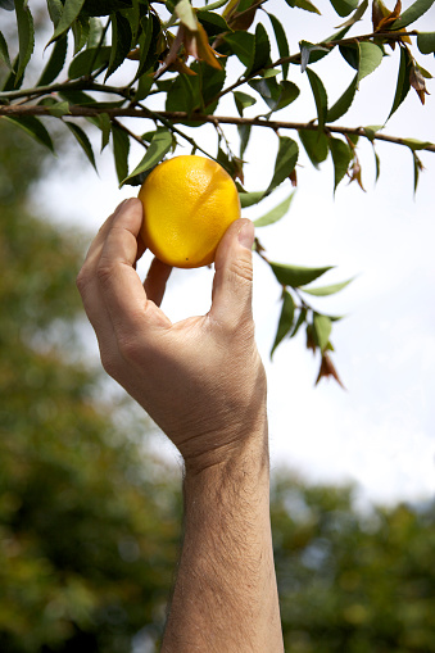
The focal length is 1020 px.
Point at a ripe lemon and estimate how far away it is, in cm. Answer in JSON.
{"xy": [187, 209], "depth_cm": 64.5}
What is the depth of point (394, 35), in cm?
59.1
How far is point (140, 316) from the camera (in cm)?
65.3
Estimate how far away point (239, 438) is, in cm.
70.7
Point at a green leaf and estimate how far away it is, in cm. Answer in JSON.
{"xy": [402, 81], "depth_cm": 59.3}
